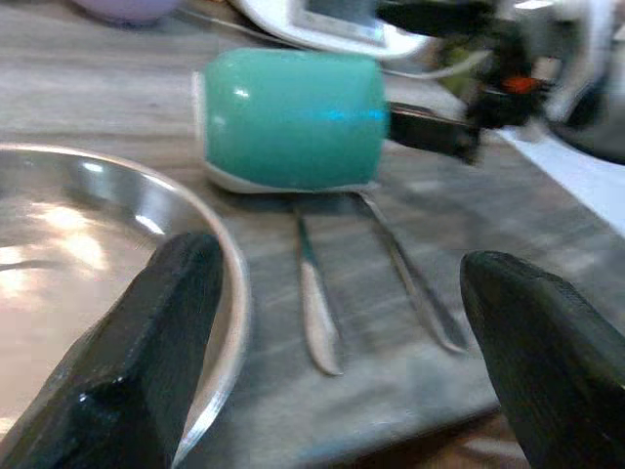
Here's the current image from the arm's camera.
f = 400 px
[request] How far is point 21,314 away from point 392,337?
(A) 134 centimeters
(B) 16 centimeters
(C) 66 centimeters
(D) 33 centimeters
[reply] B
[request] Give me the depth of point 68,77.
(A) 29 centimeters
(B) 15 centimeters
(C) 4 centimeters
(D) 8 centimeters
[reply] A
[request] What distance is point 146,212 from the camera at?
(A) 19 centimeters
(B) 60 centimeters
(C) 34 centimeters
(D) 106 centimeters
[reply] A
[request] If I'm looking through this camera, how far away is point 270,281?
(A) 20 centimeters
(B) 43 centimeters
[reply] A
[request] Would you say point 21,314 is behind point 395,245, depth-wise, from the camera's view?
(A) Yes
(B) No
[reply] B
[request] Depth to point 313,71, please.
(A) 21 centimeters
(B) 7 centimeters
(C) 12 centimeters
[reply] A
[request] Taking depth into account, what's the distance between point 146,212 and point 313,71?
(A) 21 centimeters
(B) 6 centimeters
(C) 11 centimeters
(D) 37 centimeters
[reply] C
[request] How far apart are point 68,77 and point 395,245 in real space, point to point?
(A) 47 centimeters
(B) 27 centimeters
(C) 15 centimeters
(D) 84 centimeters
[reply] B
